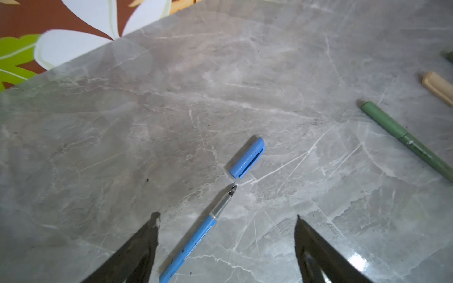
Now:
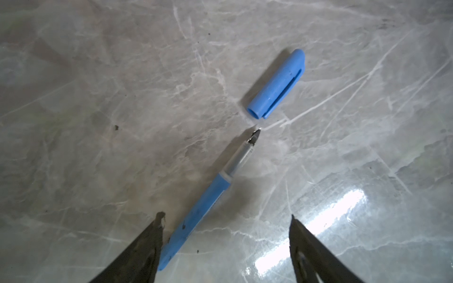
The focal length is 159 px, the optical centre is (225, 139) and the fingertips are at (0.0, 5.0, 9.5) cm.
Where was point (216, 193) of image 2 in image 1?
[206, 228]
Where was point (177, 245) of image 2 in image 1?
[177, 264]
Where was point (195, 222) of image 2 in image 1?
[191, 248]
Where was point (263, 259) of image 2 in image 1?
out of view
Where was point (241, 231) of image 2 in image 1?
[222, 259]
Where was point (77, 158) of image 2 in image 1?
[120, 199]
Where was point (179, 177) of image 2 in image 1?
[183, 215]
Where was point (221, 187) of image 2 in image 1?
[210, 224]
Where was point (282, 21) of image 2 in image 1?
[252, 119]
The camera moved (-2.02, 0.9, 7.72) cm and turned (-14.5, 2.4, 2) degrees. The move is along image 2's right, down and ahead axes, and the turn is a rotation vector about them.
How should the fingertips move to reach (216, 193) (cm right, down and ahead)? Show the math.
Match in image 1: (206, 228)
Lens distortion: small, but non-square pixels can throw off triangulation
Depth ≈ 11.5 cm
Right of the camera ≈ -0.7 cm
Down from the camera ≈ 3.7 cm
Offset = (right, down, depth) - fingertips = (-0.7, 3.7, 11.5) - (0.0, 5.0, 9.5) = (-0.7, -1.3, 2.0) cm
Would closing now pinch that exact spot? no
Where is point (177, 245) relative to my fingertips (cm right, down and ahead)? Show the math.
Match in image 1: (177, 264)
Lens distortion: small, but non-square pixels can throw off triangulation
Depth ≈ 11.6 cm
Right of the camera ≈ -3.5 cm
Down from the camera ≈ 7.2 cm
Offset = (right, down, depth) - fingertips = (-3.5, 7.2, 11.6) - (0.0, 5.0, 9.5) = (-3.5, 2.2, 2.1) cm
Would closing now pinch that exact spot? no
